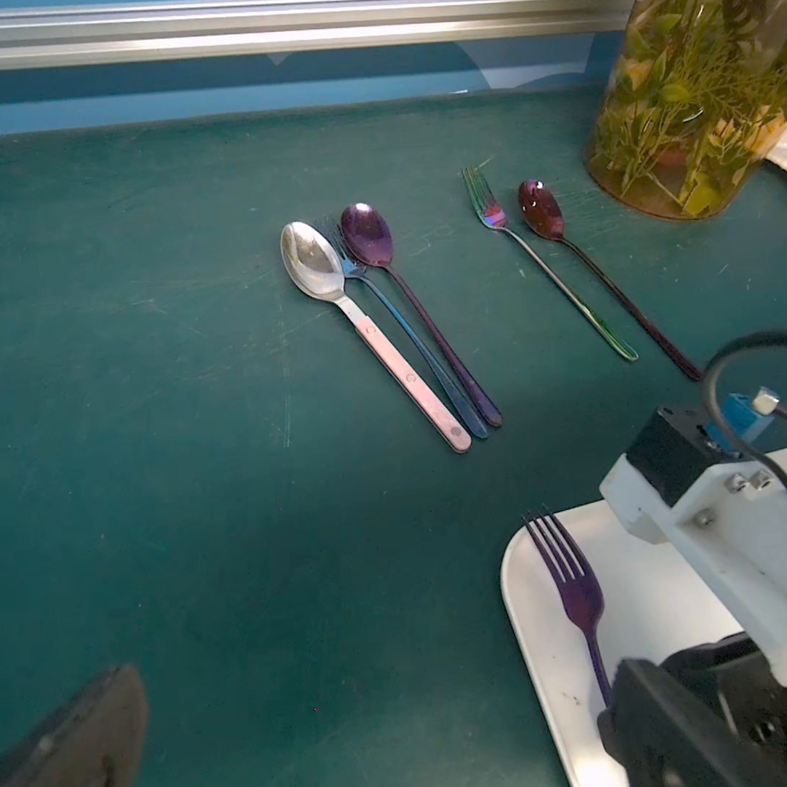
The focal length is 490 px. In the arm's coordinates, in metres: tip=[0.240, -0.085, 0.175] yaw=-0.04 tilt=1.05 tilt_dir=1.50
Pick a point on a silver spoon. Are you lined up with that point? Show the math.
Silver spoon: pixel (307, 253)
Spot straight below the gripper: (359, 703)
Gap right in the picture ≈ -0.043 m
Gap up in the picture ≈ 0.261 m
Picture right, in the arm's axes = (cos(yaw), sin(yaw)) = (cos(-0.04), sin(-0.04)) = (0.999, -0.040)
Picture up, in the arm's axes = (-sin(yaw), cos(yaw)) = (0.040, 0.999)
Move = gap right * picture right + gap up * picture up = -0.043 * (0.999, -0.040) + 0.261 * (0.040, 0.999) = (-0.033, 0.262) m
New position = tip + move = (0.240, -0.085) + (-0.033, 0.262) = (0.207, 0.177) m
Length of the move = sqrt((-0.033)^2 + 0.262^2) = 0.264 m
Lined up (within 0.02 m)? 0.264 >= 0.02, so no
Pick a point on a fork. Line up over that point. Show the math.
Fork: pixel (583, 601)
Spot straight below the gripper: (359, 703)
Gap right in the picture ≈ 0.117 m
Gap up in the picture ≈ 0.043 m
Picture right, in the arm's axes = (cos(yaw), sin(yaw)) = (cos(-0.04), sin(-0.04)) = (0.999, -0.040)
Picture up, in the arm's axes = (-sin(yaw), cos(yaw)) = (0.040, 0.999)
Move = gap right * picture right + gap up * picture up = 0.117 * (0.999, -0.040) + 0.043 * (0.040, 0.999) = (0.119, 0.038) m
New position = tip + move = (0.240, -0.085) + (0.119, 0.038) = (0.359, -0.047) m
Length of the move = sqrt(0.119^2 + 0.038^2) = 0.125 m
Lined up before the move (within 0.02 m)? 0.125 >= 0.02, so no
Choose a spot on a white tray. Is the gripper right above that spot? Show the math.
White tray: pixel (666, 613)
Spot straight below the gripper: (359, 703)
Gap right in the picture ≈ 0.163 m
Gap up in the picture ≈ 0.039 m
Picture right, in the arm's axes = (cos(yaw), sin(yaw)) = (cos(-0.04), sin(-0.04)) = (0.999, -0.040)
Picture up, in the arm's axes = (-sin(yaw), cos(yaw)) = (0.040, 0.999)
Move = gap right * picture right + gap up * picture up = 0.163 * (0.999, -0.040) + 0.039 * (0.040, 0.999) = (0.164, 0.032) m
New position = tip + move = (0.240, -0.085) + (0.164, 0.032) = (0.404, -0.053) m
Length of the move = sqrt(0.164^2 + 0.032^2) = 0.167 m
Lined up (within 0.02 m)? 0.167 >= 0.02, so no
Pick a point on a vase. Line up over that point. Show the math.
Vase: pixel (714, 77)
Spot straight below the gripper: (359, 703)
Gap right in the picture ≈ 0.247 m
Gap up in the picture ≈ 0.358 m
Picture right, in the arm's axes = (cos(yaw), sin(yaw)) = (cos(-0.04), sin(-0.04)) = (0.999, -0.040)
Picture up, in the arm's axes = (-sin(yaw), cos(yaw)) = (0.040, 0.999)
Move = gap right * picture right + gap up * picture up = 0.247 * (0.999, -0.040) + 0.358 * (0.040, 0.999) = (0.261, 0.348) m
New position = tip + move = (0.240, -0.085) + (0.261, 0.348) = (0.501, 0.263) m
Length of the move = sqrt(0.261^2 + 0.348^2) = 0.435 m
Lined up before the move (within 0.02 m)? 0.435 >= 0.02, so no
